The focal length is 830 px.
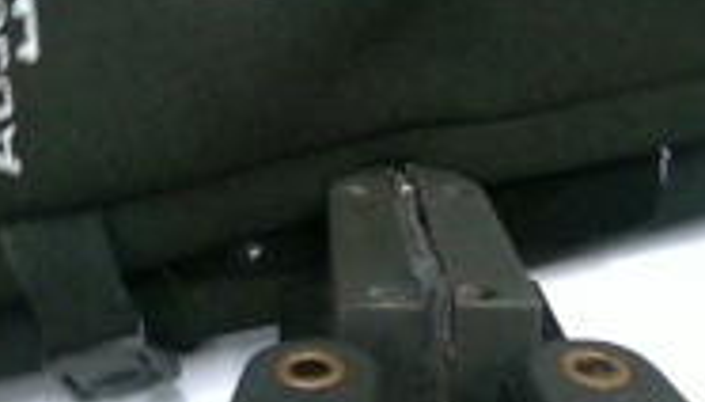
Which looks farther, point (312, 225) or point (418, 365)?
point (312, 225)

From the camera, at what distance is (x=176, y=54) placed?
0.103 m

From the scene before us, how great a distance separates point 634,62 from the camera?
4.53 inches

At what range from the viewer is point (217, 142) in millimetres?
101

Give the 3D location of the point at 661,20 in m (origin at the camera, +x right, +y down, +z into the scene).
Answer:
(0.043, -0.025, 0.117)

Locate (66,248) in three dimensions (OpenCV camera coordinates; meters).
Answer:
(-0.034, 0.006, 0.098)

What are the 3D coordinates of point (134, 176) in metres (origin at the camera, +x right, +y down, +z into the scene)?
(-0.026, -0.003, 0.098)

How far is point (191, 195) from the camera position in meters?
0.103

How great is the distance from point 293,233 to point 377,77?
0.023m

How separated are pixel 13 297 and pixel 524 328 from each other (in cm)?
6.1

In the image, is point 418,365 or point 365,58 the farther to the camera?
point 365,58

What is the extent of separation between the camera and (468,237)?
0.290 ft

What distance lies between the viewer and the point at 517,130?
112 millimetres

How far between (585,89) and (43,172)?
0.234 ft

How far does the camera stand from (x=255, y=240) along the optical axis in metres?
0.108

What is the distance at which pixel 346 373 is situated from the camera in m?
0.070

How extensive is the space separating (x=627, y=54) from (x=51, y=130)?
7.7 cm

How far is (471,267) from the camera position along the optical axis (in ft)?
0.271

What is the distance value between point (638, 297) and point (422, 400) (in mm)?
62
